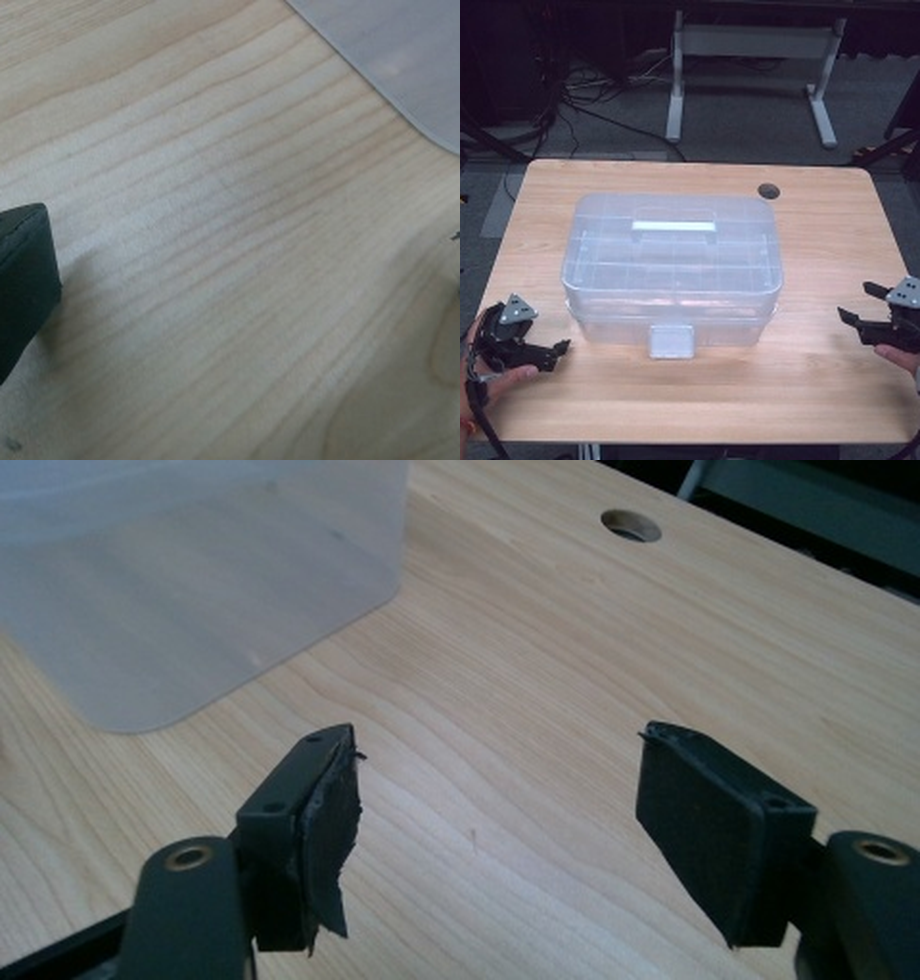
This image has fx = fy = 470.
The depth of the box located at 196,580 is 17.2 cm.
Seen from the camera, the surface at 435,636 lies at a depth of 25.8 cm.
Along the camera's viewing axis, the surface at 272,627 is 21.3 cm out.
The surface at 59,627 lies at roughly 15.2 cm from the camera.
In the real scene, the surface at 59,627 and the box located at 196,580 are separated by 4.4 cm, point to point.
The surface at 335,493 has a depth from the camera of 19.8 cm.
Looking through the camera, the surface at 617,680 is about 25.7 cm away.
